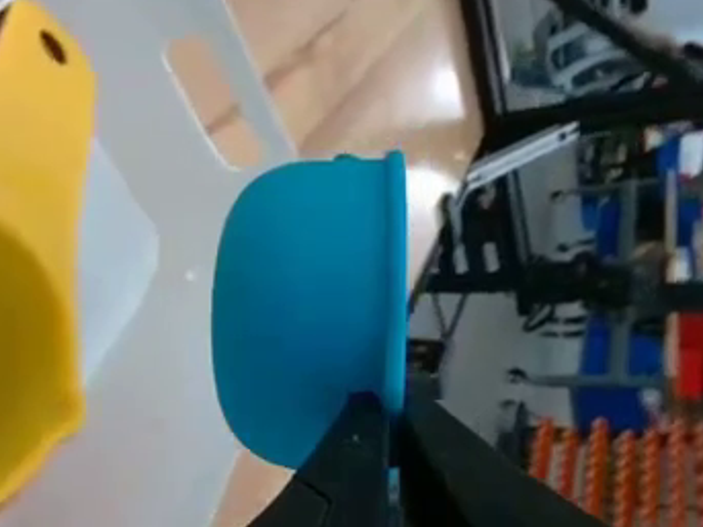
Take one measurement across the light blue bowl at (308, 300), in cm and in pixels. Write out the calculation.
Physical size ≈ 3.3 cm
Edge pixels: (214, 309), (406, 309)
Apparent size = 406 - 214 = 192 px
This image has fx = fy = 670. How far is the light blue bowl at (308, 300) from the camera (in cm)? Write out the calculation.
Distance = focal length * physical size / apparent size = 670 * 3.3 / 192 = 11.5 cm
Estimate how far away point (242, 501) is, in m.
0.355
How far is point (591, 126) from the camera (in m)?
0.749
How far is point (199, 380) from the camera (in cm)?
32.4
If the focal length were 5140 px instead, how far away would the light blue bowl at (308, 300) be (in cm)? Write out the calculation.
Distance = focal length * physical size / apparent size = 5140 * 3.3 / 192 = 88.3 cm
